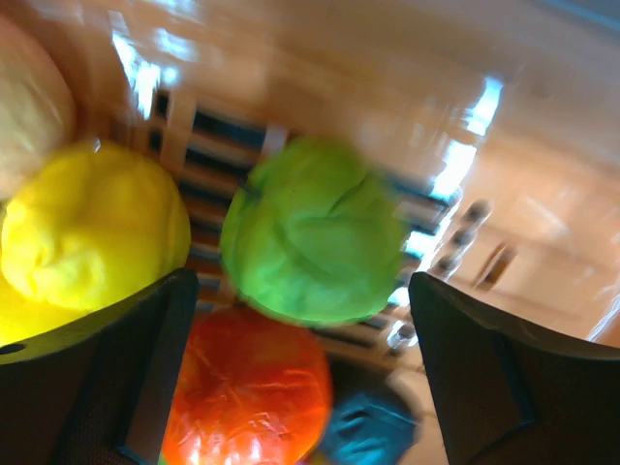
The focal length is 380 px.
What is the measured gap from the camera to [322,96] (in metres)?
0.154

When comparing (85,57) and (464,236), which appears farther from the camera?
(464,236)

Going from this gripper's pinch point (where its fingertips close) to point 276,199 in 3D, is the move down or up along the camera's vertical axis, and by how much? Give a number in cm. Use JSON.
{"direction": "up", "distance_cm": 3.1}

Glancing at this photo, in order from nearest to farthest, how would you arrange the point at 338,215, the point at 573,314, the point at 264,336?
the point at 338,215 < the point at 264,336 < the point at 573,314

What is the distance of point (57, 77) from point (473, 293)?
20.9cm

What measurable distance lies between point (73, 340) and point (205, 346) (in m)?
0.078

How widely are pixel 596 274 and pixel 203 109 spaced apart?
21.0 centimetres

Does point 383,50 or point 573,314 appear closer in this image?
point 383,50

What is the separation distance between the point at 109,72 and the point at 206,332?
0.111 m

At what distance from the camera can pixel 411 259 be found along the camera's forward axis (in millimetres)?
190

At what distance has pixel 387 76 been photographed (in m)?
0.152

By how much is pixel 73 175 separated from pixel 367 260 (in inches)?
4.01

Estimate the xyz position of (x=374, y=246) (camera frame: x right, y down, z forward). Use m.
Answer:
(0.022, 0.004, 0.131)

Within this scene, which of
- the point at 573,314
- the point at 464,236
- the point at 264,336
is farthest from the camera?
the point at 573,314

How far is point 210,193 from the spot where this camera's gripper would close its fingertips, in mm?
59

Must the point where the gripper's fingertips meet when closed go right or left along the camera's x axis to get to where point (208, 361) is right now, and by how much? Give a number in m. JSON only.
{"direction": "left", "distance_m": 0.037}

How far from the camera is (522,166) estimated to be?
0.172 meters

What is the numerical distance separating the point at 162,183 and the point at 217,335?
0.213ft

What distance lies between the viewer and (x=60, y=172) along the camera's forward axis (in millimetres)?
124

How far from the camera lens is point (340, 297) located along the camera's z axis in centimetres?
12.9

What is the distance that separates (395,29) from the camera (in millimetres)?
143

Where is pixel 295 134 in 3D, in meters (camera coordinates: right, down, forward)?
(-0.006, -0.042, 0.160)

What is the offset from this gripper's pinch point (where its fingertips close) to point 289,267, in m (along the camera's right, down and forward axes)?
(-0.004, -0.007, -0.023)

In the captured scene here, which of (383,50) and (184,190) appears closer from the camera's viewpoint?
(383,50)

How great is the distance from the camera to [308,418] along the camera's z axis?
149 mm

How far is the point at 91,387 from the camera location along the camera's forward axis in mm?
78

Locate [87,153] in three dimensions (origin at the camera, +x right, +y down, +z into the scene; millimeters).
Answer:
(-77, -28, 131)
